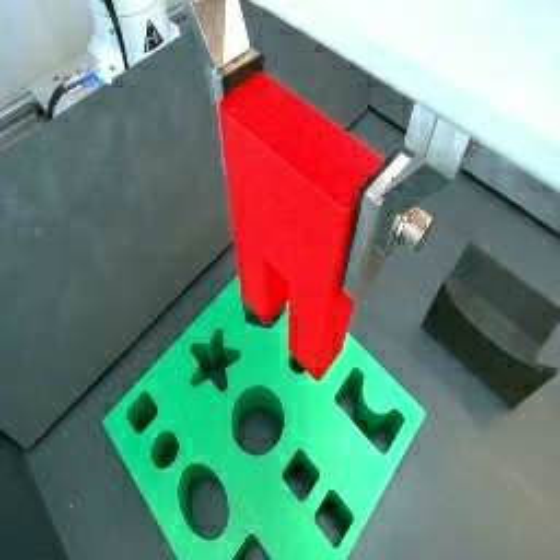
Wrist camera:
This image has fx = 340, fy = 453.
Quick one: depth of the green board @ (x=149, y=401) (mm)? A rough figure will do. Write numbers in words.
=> three hundred sixty-four millimetres
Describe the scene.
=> A metal gripper holds a red block with two prongs above a green board full of shaped holes. A dark block with a curved side rests on the grey surface to the right. Part of a white machine shows in the top left corner.
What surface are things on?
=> A flat dark grey surface
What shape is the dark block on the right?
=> It is a chunky block with a curved, scooped-out side.
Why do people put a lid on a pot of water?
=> A lid traps heat, so the water boils faster.
